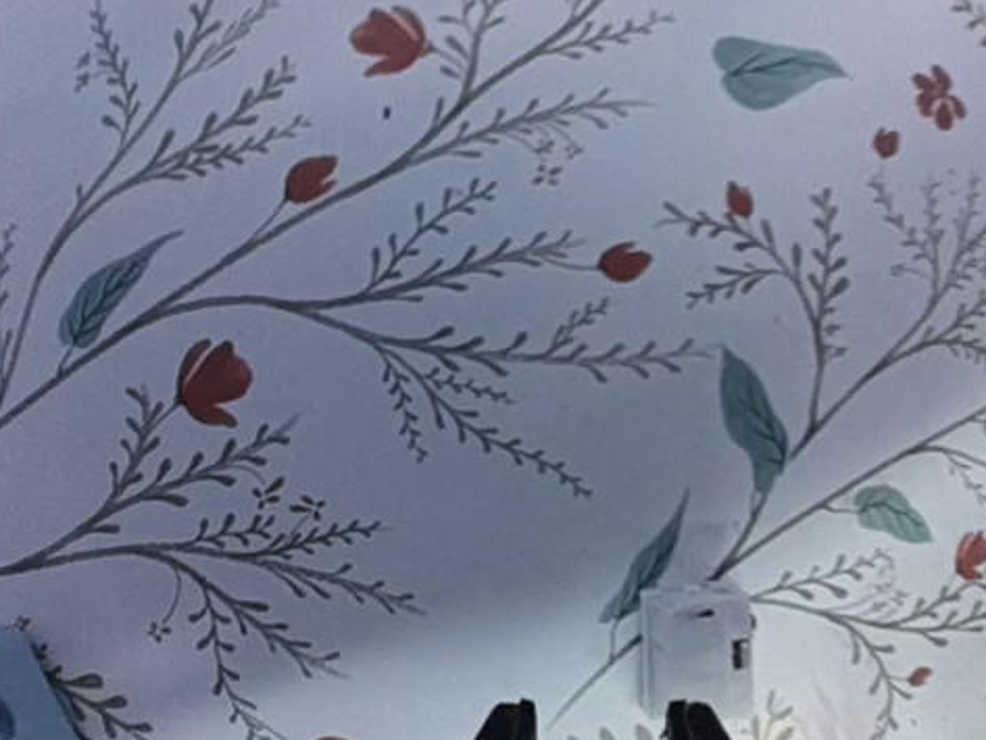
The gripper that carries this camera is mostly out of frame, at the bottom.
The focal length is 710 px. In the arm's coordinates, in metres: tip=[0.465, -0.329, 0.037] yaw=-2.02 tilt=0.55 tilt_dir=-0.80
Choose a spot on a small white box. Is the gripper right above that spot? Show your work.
Small white box: at (697, 626)
Where the gripper would land: (565, 658)
Offset right in the image ~ 0.026 m
Offset up in the image ~ 0.005 m
Image right, in the arm's axes = (cos(yaw), sin(yaw)) = (cos(-2.02), sin(-2.02)) = (-0.434, -0.901)
Image up, in the arm's axes = (-sin(yaw), cos(yaw)) = (0.901, -0.434)
Move = offset right * image right + offset up * image up = 0.026 * (-0.434, -0.901) + 0.005 * (0.901, -0.434) = (-0.007, -0.026) m
Target = tip + move = (0.465, -0.329) + (-0.007, -0.026) = (0.458, -0.355) m
Length of the move = sqrt((-0.007)**2 + (-0.026)**2) = 0.027 m
Lined up (within 0.02 m)? 0.027 >= 0.02, so no
